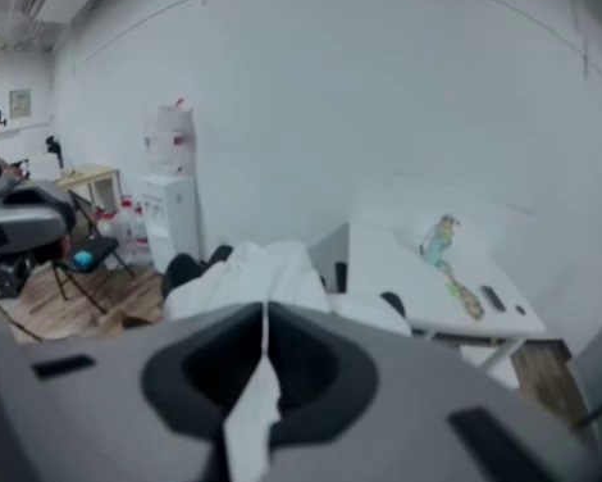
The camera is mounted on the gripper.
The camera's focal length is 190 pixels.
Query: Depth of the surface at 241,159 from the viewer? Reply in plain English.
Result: The range from the camera to the surface at 241,159 is 105.2 centimetres.
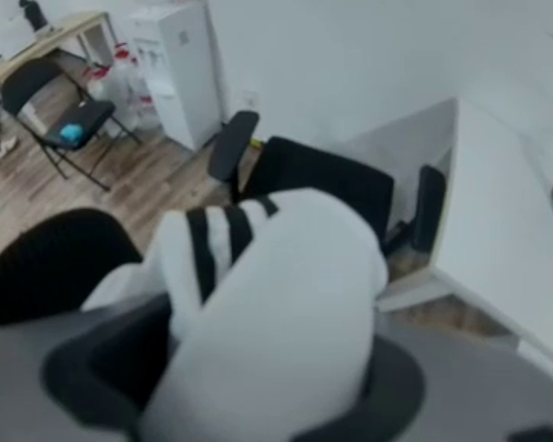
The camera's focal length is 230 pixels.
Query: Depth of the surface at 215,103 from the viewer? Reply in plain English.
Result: The range from the camera to the surface at 215,103 is 122.3 centimetres.
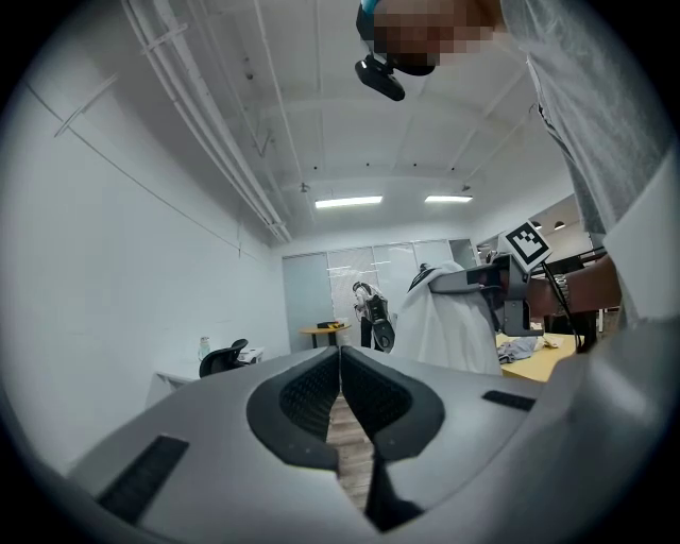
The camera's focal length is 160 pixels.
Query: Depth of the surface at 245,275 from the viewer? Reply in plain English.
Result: The range from the camera to the surface at 245,275 is 239.7 centimetres.
